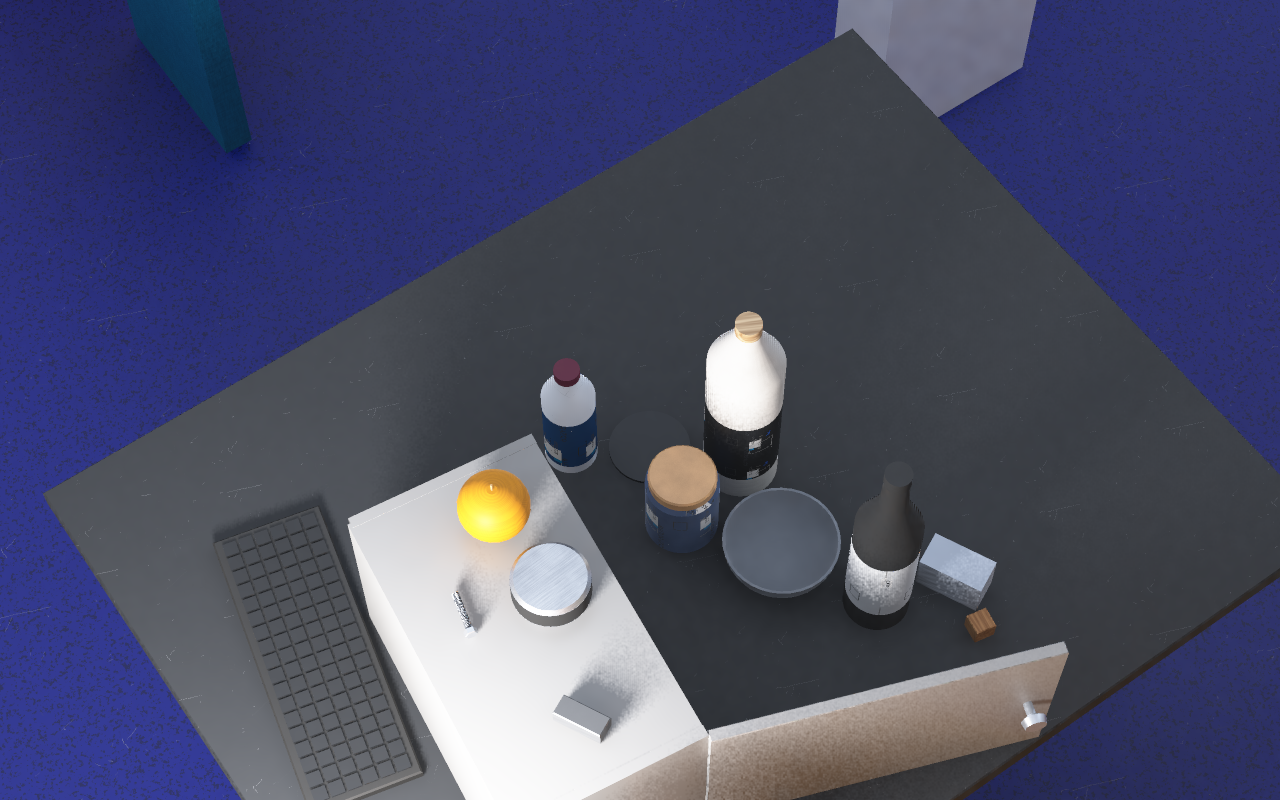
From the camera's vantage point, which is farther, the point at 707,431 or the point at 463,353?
the point at 463,353

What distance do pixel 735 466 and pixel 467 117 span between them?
150.8 cm

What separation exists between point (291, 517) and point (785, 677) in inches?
23.68

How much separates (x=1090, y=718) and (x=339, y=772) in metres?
1.34

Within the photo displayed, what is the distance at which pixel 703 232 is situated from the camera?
2.99 metres

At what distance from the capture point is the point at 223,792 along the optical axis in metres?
3.47

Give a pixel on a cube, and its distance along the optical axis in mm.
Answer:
(980, 625), 2692 mm

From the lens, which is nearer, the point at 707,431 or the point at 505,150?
the point at 707,431

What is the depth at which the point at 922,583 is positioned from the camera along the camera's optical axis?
274.3 centimetres

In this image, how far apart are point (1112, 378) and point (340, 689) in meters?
0.99

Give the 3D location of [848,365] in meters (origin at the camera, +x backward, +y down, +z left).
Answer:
(-2.894, -0.042, -0.252)

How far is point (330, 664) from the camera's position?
268.4 cm

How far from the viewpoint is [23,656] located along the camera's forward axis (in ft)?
11.75

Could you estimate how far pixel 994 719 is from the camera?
2.56 m

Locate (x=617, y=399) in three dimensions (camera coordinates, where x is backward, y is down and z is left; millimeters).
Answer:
(-2872, -1, 27)

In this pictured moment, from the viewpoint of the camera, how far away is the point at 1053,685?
2.52m

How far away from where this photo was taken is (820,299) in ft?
9.65

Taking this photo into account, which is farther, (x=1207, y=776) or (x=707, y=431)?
(x=1207, y=776)
